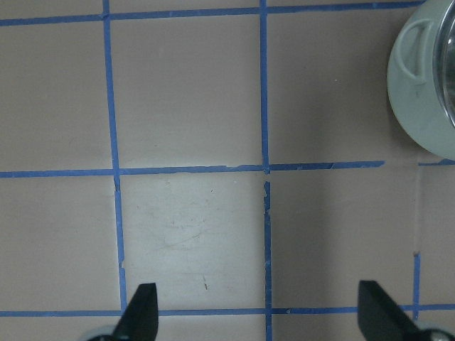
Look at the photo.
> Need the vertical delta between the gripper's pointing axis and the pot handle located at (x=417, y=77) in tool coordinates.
Up by 14.1 centimeters
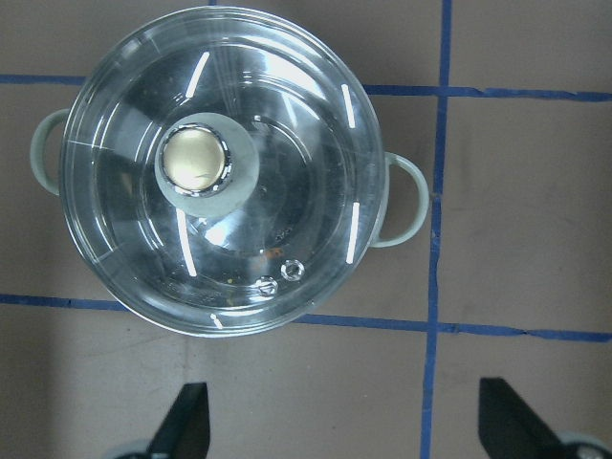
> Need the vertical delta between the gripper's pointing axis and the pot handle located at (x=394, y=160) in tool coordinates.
Up by 9.0 centimeters
